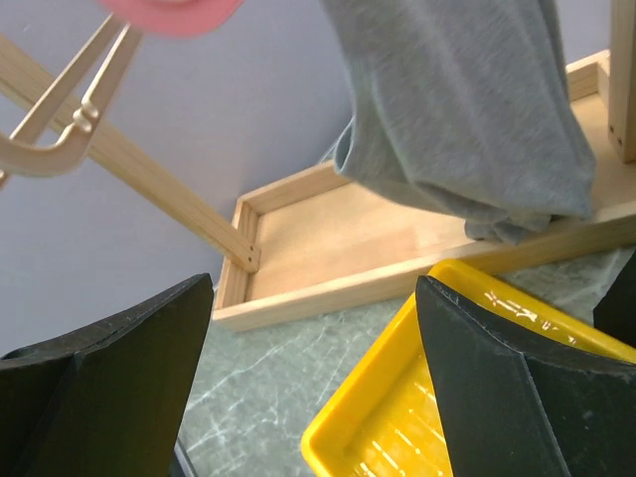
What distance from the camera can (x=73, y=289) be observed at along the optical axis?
56.8 cm

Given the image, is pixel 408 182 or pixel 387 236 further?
pixel 387 236

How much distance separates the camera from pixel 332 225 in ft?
1.978

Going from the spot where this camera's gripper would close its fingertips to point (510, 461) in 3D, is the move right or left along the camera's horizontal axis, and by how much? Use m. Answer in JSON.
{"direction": "right", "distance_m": 0.042}

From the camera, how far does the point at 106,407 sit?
0.261ft

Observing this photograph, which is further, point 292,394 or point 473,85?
point 292,394

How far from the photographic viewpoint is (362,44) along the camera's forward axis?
8.85 inches

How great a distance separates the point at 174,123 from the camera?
1.901ft

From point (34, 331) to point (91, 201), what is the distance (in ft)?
0.683

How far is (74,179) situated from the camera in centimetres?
51.8

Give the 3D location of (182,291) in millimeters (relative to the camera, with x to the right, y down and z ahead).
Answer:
(-44, 17, 121)

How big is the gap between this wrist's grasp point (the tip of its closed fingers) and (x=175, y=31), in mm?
128

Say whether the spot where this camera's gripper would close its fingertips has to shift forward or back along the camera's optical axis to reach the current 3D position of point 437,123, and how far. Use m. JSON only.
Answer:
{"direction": "forward", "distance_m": 0.113}

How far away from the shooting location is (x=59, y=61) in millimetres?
460

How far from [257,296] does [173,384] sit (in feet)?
1.620

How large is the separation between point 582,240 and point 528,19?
0.225 metres

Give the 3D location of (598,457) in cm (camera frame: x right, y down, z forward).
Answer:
(3.8, 3.1, 5.4)

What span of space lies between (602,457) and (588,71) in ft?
1.830

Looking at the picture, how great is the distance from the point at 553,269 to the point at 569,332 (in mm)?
109

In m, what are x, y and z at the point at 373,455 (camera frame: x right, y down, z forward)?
(0.049, 0.225, 0.398)

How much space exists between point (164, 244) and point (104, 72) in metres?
0.401

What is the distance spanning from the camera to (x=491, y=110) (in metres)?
0.270

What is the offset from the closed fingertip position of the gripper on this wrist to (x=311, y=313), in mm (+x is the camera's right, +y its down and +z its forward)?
(-14, 85, 377)

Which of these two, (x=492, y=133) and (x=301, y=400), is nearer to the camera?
(x=492, y=133)

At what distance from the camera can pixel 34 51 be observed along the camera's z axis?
0.441 metres

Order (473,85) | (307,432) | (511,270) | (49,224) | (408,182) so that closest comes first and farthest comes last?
(473,85)
(408,182)
(307,432)
(511,270)
(49,224)

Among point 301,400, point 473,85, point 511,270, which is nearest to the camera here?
point 473,85
